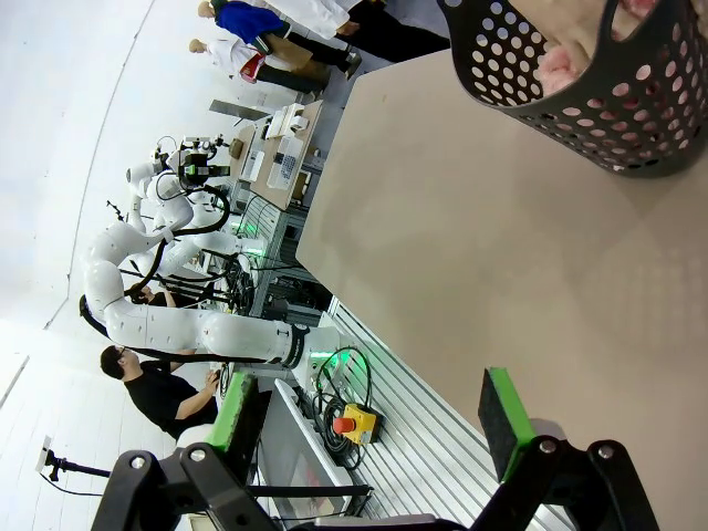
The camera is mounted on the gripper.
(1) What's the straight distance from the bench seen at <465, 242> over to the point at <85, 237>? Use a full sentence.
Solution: The straight-line distance between the bench seen at <465, 242> and the point at <85, 237> is 4.08 meters.
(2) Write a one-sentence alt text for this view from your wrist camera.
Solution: A sideways view of a robotics lab, with white robot arms and several people beyond a tan tabletop that has a perforated basket on it.
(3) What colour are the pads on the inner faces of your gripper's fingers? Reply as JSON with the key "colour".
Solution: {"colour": "green"}
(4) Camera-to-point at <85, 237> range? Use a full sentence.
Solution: The point at <85, 237> lies at roughly 3.42 meters from the camera.
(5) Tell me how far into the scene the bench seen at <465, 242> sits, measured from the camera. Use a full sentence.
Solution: By my estimate, the bench seen at <465, 242> is 0.59 meters from the camera.
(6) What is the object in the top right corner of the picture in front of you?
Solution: It is a dark grey basket with round holes in its sides, holding some pinkish and beige cloth-like items.
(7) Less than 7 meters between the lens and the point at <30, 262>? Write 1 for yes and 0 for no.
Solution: 1
